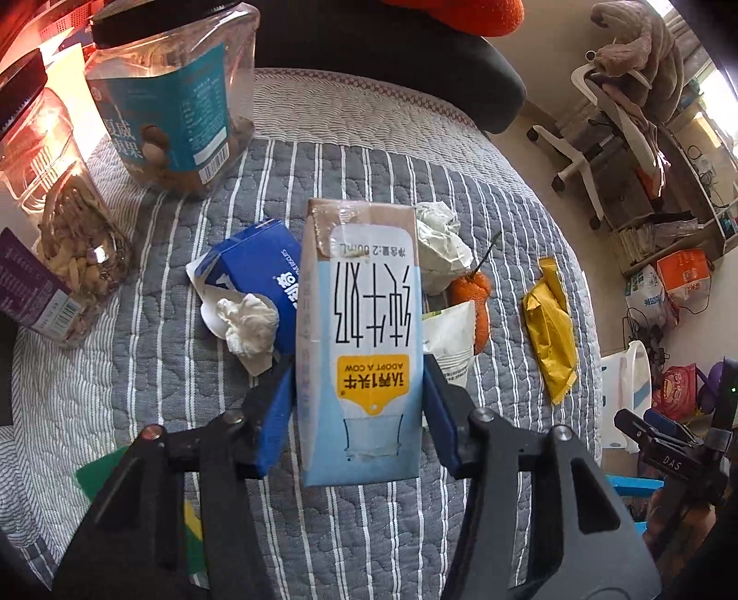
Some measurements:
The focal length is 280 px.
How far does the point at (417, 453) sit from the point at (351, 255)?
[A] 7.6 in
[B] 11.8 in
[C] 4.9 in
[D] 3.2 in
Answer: D
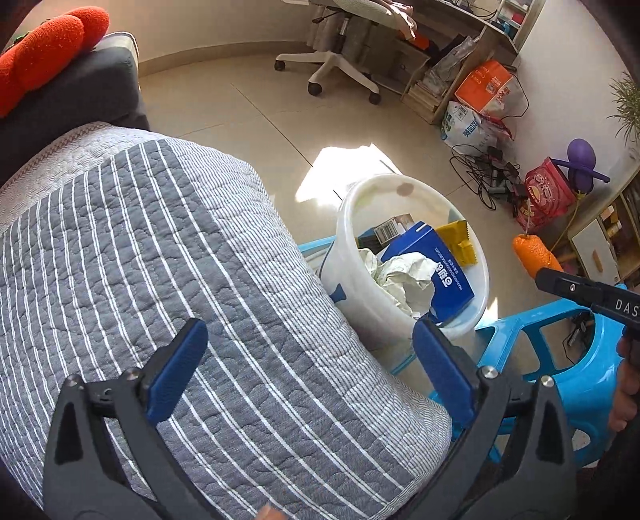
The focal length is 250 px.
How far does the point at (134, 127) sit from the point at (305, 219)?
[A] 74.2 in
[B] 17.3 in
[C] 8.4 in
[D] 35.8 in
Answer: B
